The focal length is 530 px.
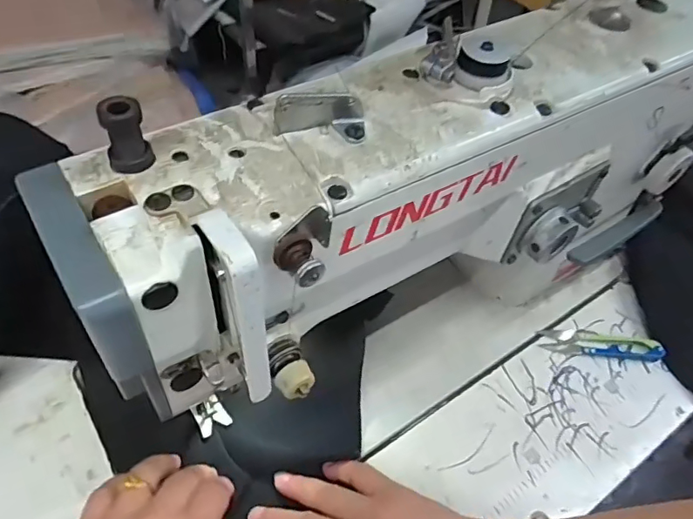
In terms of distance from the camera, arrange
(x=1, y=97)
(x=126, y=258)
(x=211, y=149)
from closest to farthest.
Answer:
(x=126, y=258)
(x=211, y=149)
(x=1, y=97)

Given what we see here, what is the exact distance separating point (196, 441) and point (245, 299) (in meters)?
0.22

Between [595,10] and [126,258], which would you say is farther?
[595,10]

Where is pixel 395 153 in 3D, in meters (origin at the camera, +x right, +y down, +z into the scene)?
(0.022, -0.048, 0.239)

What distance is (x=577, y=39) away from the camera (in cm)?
31.8

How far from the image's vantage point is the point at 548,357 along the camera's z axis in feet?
1.46

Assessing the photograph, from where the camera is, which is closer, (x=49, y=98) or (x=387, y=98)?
(x=387, y=98)

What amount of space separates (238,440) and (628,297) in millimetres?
372

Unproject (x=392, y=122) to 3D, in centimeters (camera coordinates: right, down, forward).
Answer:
(2.2, -6.5, 25.0)

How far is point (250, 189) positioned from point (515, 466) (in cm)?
29.7

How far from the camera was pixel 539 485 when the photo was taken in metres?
0.38

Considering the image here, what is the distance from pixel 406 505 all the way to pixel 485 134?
21.3cm

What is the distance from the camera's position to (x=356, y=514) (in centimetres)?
30.6

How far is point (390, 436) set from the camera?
388 mm

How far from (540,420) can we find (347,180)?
0.28 metres

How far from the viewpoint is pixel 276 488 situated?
1.154 ft

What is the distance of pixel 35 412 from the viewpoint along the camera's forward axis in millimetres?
375

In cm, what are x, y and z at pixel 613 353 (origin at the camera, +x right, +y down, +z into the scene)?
(22.8, 8.0, 44.9)

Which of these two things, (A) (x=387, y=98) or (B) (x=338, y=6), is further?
(B) (x=338, y=6)

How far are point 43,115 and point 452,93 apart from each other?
1232 millimetres

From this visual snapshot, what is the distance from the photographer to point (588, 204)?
1.182 feet

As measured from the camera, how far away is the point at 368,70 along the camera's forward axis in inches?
11.06

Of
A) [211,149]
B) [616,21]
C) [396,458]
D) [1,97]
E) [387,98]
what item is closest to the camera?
[211,149]
